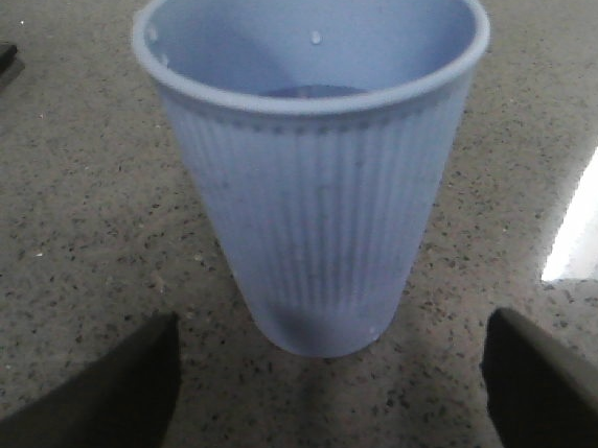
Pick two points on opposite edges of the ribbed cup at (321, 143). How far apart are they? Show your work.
Physical size ≈ 7.2 cm
Edge pixels: (200, 197), (472, 76)
Size in the image = √((472 − 200)² + (197 − 76)²) = 298 px
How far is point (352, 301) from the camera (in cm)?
14.5
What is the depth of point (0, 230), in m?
0.224
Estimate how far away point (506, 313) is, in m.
0.106
